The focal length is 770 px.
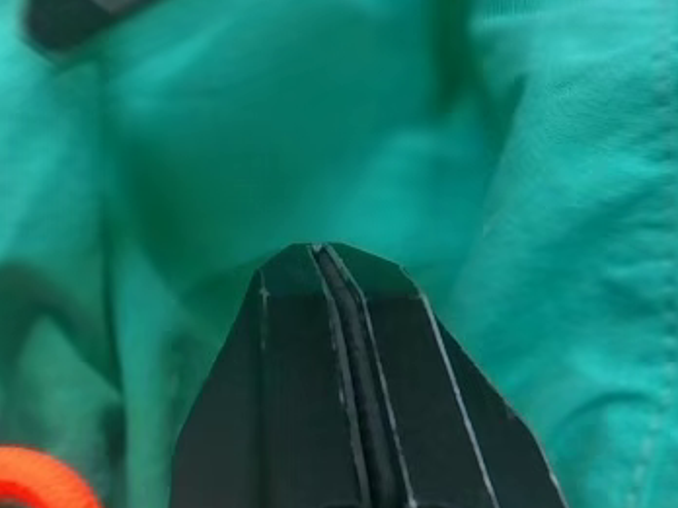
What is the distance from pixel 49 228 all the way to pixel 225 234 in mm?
25

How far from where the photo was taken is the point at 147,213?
0.319 feet

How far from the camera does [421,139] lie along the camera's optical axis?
115mm

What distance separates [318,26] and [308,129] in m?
0.014

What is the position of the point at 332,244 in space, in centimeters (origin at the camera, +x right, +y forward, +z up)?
(-0.1, 8.5, 0.1)

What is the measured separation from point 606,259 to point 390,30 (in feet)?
0.146

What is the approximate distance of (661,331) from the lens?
0.312ft

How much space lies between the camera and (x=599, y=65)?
0.104 metres

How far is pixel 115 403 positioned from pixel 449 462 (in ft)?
0.142

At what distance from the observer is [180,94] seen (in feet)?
0.319

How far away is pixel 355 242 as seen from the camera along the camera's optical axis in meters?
0.109

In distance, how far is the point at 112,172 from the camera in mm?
93

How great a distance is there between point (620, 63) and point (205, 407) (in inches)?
2.83

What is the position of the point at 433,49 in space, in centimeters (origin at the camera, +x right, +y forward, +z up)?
(1.4, 11.8, 3.1)

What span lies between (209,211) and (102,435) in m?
0.032

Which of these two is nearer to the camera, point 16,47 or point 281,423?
point 281,423

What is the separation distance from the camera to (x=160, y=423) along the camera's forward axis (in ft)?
0.291

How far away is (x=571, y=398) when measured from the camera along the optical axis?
0.095 m

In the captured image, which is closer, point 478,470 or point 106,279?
point 478,470

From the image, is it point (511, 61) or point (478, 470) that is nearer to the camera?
point (478, 470)

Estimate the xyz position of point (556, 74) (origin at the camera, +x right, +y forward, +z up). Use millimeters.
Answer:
(29, 105, 24)
